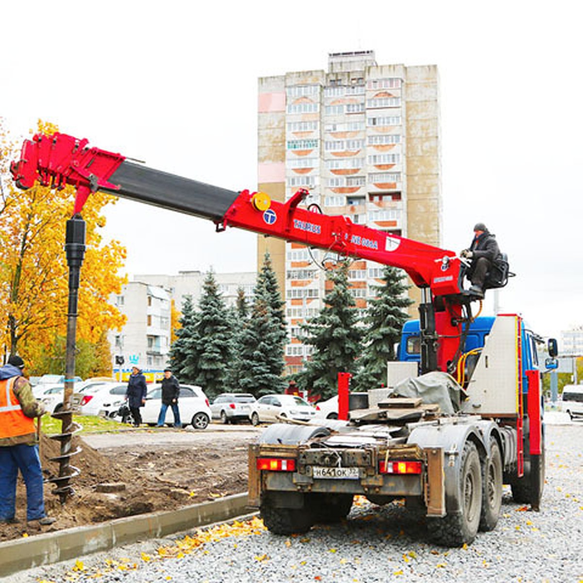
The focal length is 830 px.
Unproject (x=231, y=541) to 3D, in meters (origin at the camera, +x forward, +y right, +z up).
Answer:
(9.01, -0.65, -2.70)

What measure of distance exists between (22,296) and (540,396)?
22.1 metres

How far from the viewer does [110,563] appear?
7844mm

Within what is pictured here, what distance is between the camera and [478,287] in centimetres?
1174

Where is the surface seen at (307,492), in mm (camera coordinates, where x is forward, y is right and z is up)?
(8812, 172, -2121)

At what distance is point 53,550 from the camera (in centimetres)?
752

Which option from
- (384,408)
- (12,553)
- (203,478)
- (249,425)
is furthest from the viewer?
(249,425)

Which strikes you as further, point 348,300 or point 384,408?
point 348,300

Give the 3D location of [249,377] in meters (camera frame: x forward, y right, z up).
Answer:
(49.19, -2.45, -5.08)

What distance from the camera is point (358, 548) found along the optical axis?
8.68 meters

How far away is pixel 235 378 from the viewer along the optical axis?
50.2 meters

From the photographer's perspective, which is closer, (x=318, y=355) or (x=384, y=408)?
(x=384, y=408)

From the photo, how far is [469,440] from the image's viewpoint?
8.98 meters

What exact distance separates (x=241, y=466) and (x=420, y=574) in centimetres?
727

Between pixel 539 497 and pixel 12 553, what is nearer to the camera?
pixel 12 553

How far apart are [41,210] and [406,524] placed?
2266 cm

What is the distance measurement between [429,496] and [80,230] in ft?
15.8

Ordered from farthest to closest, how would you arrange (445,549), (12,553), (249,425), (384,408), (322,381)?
(322,381) > (249,425) > (384,408) > (445,549) > (12,553)

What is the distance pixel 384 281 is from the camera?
45.5 m

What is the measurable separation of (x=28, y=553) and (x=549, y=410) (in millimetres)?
66140

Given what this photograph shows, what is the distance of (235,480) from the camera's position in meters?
12.7

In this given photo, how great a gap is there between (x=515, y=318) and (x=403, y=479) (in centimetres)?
431

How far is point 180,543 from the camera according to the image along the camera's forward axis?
29.1 ft
